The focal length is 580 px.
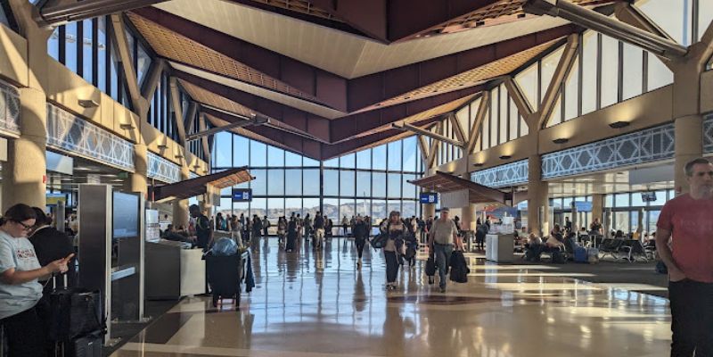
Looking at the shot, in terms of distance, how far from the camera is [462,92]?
27.4 m

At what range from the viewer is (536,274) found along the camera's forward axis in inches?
554

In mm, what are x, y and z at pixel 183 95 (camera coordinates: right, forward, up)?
(-8714, 29312, 4144)

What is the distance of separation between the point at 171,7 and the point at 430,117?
22.0 m

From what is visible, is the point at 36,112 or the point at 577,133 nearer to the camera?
the point at 36,112

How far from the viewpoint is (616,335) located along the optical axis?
6719 mm

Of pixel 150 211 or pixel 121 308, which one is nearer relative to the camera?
pixel 121 308

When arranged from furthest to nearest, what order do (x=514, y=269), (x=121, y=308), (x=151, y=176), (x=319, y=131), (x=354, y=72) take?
(x=319, y=131), (x=151, y=176), (x=354, y=72), (x=514, y=269), (x=121, y=308)

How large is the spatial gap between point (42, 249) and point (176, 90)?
22.6 meters

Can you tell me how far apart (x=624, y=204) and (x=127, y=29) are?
24264mm

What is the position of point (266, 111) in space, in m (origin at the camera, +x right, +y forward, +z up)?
(-3.95, 25.45, 2.94)

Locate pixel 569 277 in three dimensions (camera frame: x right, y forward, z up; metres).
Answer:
(4.95, 13.58, -2.29)

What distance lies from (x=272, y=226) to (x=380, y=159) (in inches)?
372

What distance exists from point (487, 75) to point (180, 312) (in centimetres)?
1815

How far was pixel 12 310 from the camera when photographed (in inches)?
151

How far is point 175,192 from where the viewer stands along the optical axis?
21.2 metres

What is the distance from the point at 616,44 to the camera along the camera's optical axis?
17.9 m

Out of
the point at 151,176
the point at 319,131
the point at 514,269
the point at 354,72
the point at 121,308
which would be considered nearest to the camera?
the point at 121,308

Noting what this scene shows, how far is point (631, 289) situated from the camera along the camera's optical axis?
11.3m

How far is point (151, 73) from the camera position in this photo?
21625mm

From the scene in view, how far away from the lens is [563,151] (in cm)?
2109

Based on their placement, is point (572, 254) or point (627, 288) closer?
point (627, 288)

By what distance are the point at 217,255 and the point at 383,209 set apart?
1360 inches
